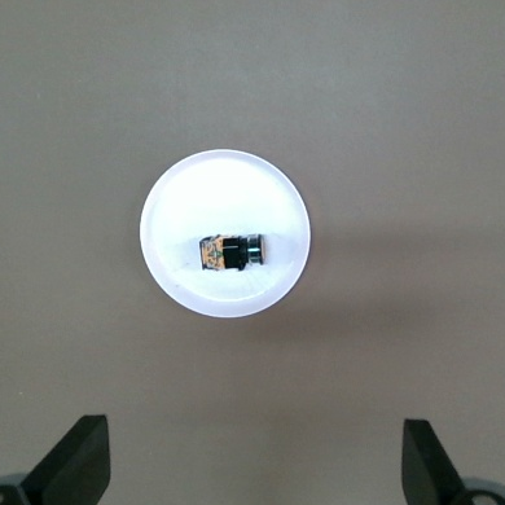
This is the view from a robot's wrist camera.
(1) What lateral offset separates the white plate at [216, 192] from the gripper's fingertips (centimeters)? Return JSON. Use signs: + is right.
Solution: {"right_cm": -7.0}
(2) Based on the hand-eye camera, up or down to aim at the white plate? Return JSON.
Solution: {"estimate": "up"}
